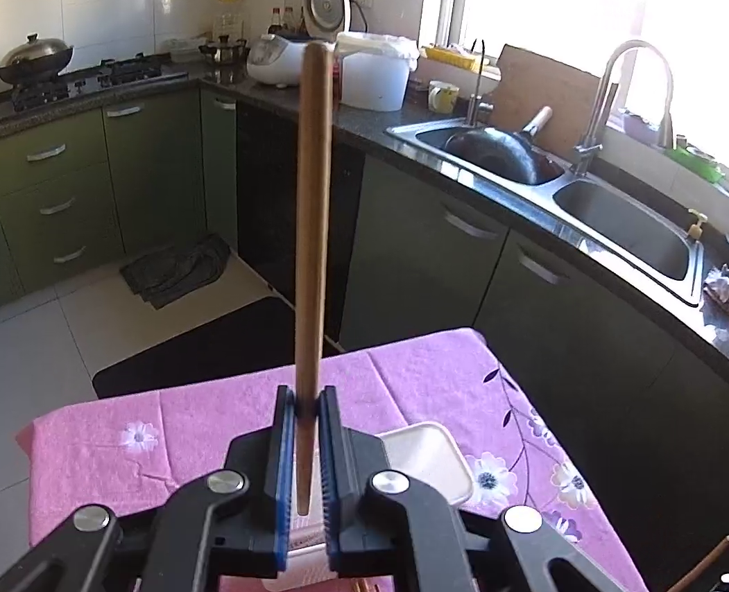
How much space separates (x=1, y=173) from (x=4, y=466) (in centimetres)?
97.5

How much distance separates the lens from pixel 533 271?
0.78 metres

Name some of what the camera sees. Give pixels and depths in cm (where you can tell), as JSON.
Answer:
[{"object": "sink", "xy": [628, 227], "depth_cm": 95.2}, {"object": "wooden chopstick", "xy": [312, 230]}, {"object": "wok", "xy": [35, 60], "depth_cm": 97.8}]

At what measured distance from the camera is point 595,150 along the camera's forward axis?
0.97 metres

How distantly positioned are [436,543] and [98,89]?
1680 mm

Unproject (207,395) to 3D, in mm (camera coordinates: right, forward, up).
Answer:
(-175, 449, -113)

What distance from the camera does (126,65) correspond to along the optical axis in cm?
137.1

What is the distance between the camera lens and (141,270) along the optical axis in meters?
1.64

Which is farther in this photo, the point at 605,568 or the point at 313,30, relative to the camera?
the point at 313,30

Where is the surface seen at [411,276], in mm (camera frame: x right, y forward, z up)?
(116, 1042, 46)

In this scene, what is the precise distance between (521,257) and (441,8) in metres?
1.10

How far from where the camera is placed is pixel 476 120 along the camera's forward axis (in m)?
1.17

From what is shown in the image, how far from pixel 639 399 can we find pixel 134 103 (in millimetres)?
1711

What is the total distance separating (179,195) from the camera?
5.346 feet

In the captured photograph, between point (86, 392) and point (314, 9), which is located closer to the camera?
point (86, 392)

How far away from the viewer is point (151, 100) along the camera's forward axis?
1.30 meters

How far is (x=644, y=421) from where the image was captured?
0.68 metres

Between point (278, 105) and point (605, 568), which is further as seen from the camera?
point (278, 105)
